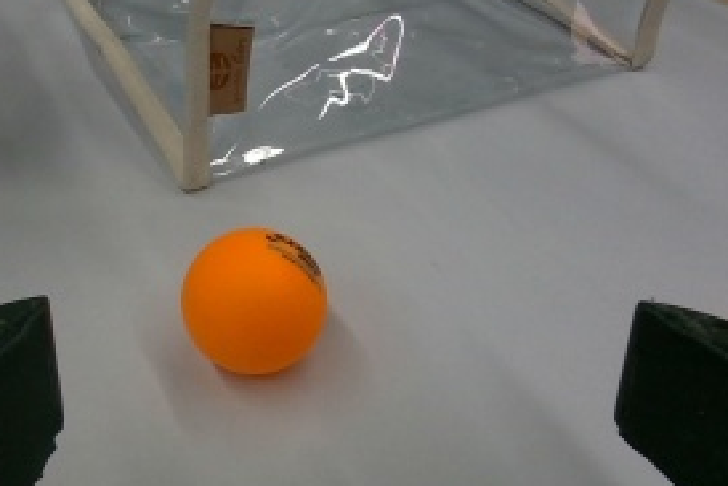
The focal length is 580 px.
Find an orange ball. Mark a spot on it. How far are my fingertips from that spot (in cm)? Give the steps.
Where the fingertips would meet: pixel (334, 317), depth ≈ 11.2 cm
Orange ball: pixel (253, 298), depth ≈ 14.3 cm
Forward = object depth - fingertip depth = 14.3 - 11.2 = 3.1 cm
Right of the fingertips ≈ -1.7 cm
Down from the fingertips ≈ -0.3 cm
Total distance = √(forward² + right² + down²) = √(3.1² + (-1.7)² + (-0.3)²) = 3.5 cm
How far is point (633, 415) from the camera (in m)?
0.086
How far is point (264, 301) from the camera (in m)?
0.143
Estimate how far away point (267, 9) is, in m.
0.329
